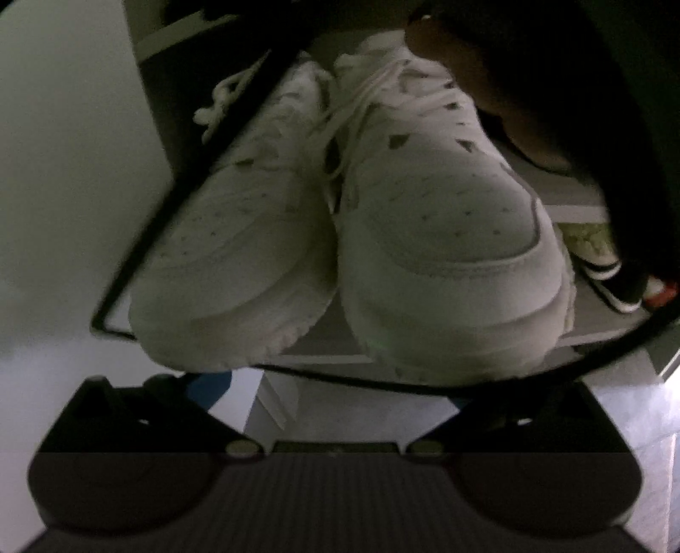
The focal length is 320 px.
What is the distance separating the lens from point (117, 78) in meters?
0.194

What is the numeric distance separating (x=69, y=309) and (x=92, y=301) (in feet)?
0.081

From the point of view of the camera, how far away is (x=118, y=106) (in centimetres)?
20.5

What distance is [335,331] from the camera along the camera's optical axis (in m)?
0.597

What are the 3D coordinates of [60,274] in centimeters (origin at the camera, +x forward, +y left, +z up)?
(17.3, 20.4, 0.6)

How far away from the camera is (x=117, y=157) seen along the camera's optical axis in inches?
8.53

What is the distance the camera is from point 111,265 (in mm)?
223

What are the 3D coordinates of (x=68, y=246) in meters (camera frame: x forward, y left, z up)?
(0.179, 0.202, 0.028)

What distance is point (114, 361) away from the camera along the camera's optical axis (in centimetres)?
22.2

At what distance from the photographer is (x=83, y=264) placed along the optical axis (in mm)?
194

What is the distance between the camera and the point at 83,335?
193 mm

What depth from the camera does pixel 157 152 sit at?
0.859 feet

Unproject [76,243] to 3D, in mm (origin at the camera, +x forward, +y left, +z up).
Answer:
(186, 199, 30)

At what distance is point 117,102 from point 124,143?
0.041 metres

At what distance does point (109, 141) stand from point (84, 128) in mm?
29

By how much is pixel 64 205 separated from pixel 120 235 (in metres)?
0.064
